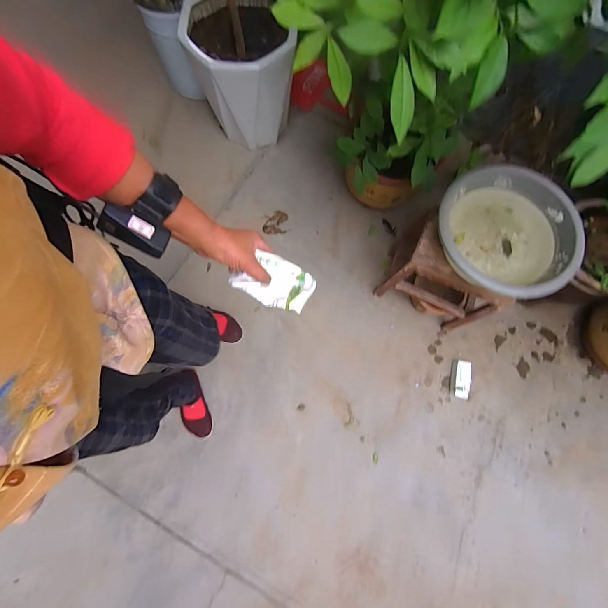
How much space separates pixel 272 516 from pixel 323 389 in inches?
17.01

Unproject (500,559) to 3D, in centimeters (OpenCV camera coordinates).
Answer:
(63.2, 82.1, 102.6)

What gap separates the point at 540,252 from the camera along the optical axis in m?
0.840

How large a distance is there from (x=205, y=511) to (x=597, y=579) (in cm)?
127.9

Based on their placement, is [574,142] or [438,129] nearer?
[574,142]

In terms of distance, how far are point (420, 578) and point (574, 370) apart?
88.5 centimetres

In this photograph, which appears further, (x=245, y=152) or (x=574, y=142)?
(x=245, y=152)

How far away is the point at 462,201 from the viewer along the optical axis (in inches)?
34.19

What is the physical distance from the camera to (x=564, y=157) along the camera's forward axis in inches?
18.91

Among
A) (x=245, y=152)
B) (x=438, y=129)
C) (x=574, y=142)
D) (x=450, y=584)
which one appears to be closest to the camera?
(x=574, y=142)

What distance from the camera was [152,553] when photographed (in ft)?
3.336

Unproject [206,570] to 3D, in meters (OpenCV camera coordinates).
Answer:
(-0.301, 0.827, 1.003)

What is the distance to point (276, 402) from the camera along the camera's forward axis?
1137mm

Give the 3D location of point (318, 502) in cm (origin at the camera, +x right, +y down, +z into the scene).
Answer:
(4.8, 64.3, 104.9)

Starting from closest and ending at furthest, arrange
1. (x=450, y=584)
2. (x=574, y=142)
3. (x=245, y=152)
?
(x=574, y=142)
(x=450, y=584)
(x=245, y=152)

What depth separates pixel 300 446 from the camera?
3.624 ft

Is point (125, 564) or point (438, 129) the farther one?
point (125, 564)

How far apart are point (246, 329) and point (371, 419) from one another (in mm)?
542

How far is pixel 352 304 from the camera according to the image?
123.2 centimetres

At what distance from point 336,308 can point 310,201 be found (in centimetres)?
46.0

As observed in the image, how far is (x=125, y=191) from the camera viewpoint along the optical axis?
14.09 inches

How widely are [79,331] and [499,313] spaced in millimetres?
1335

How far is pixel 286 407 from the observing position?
1.135 m
